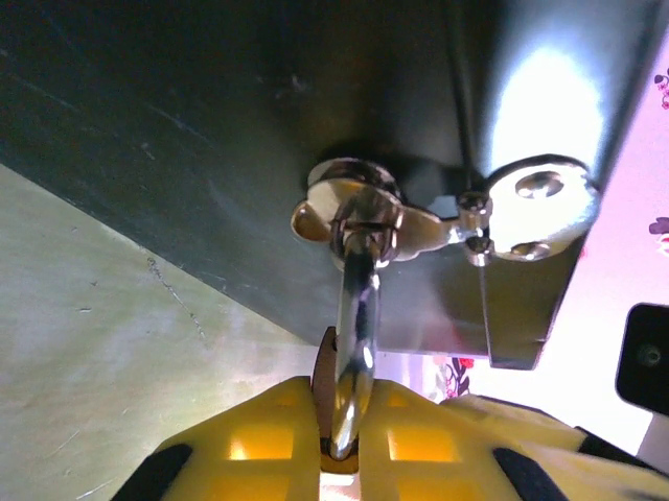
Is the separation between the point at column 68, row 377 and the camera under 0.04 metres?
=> No
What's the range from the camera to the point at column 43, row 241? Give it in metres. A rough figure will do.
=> 0.07 metres
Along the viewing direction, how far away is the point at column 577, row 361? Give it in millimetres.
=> 594 millimetres
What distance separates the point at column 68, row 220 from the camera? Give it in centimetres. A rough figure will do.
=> 8 centimetres
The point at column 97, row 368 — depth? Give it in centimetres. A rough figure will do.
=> 8 centimetres
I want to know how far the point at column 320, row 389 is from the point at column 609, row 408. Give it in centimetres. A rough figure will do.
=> 65 centimetres
